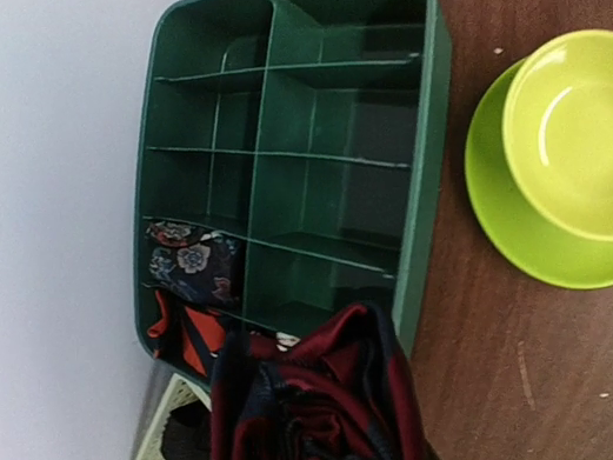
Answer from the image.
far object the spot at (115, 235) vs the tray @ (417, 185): The spot at (115, 235).
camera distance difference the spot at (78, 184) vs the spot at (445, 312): 6 cm.
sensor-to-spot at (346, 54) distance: 29 cm.
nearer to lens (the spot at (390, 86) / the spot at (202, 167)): The spot at (390, 86).
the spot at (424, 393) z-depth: 28 cm.
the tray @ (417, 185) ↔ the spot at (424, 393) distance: 18 cm.
